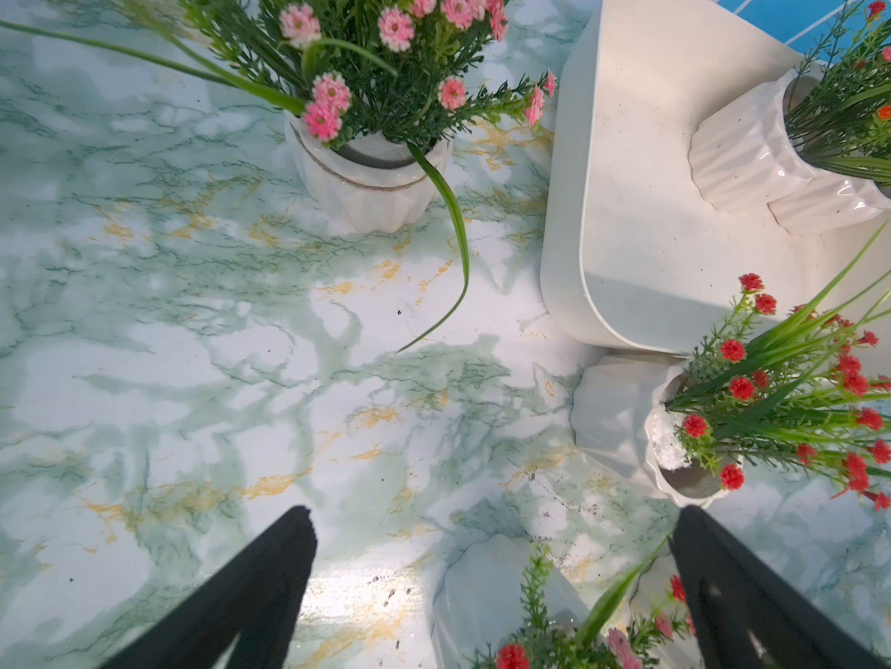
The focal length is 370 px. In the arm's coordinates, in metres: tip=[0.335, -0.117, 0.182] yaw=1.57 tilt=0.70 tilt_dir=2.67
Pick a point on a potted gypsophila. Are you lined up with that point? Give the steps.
Potted gypsophila: pixel (360, 66)
Where the gripper would land if lowered vertically: (396, 432)
Gap right in the picture ≈ -0.035 m
Gap up in the picture ≈ 0.138 m
Picture right, in the arm's axes = (cos(yaw), sin(yaw)) = (cos(1.57), sin(1.57)) = (0.001, 1.000)
Picture up, in the arm's axes = (-sin(yaw), cos(yaw)) = (-1.000, 0.001)
Move = gap right × picture right + gap up × picture up = -0.035 × (0.001, 1.000) + 0.138 × (-1.000, 0.001) = (-0.138, -0.035) m
New position = tip + move = (0.335, -0.117) + (-0.138, -0.035) = (0.197, -0.152) m
Distance to move = √((-0.138)² + (-0.035)²) = 0.142 m
Lined up (within 0.02 m)? 0.142 ≥ 0.02, so no
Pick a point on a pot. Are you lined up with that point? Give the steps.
Pot: pixel (367, 184)
Where the gripper would land if lowered vertically: (396, 432)
Gap right in the picture ≈ -0.029 m
Gap up in the picture ≈ 0.125 m
Picture right, in the arm's axes = (cos(yaw), sin(yaw)) = (cos(1.57), sin(1.57)) = (0.001, 1.000)
Picture up, in the arm's axes = (-sin(yaw), cos(yaw)) = (-1.000, 0.001)
Move = gap right × picture right + gap up × picture up = -0.029 × (0.001, 1.000) + 0.125 × (-1.000, 0.001) = (-0.125, -0.029) m
New position = tip + move = (0.335, -0.117) + (-0.125, -0.029) = (0.210, -0.146) m
Distance to move = √((-0.125)² + (-0.029)²) = 0.128 m
Lined up (within 0.02 m)? 0.128 ≥ 0.02, so no
